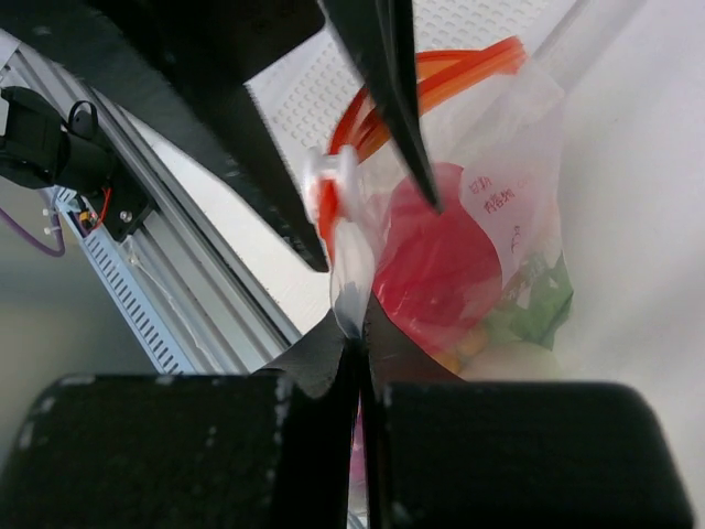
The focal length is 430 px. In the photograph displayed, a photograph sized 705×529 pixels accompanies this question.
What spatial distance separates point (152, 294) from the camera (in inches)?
19.31

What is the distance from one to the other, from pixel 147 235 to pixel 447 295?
1.365 feet

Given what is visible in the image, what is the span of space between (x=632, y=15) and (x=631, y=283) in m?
0.22

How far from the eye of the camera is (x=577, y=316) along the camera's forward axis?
1.090 feet

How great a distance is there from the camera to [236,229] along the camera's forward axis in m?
0.46

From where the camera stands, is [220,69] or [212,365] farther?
[212,365]

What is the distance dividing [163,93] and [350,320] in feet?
0.25

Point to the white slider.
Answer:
(331, 175)

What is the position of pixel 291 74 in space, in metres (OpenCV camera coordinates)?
(-0.071, -0.207, 0.461)

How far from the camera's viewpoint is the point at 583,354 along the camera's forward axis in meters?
0.33

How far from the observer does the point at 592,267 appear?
0.33 meters

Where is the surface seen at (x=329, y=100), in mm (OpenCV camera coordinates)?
(-28, -170, 439)

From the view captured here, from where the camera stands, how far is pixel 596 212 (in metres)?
0.34

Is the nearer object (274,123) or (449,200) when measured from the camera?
(449,200)

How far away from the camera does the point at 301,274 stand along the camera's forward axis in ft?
1.40

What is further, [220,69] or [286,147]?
[286,147]

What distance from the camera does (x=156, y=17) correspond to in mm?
120

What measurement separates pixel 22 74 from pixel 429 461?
85.5 centimetres
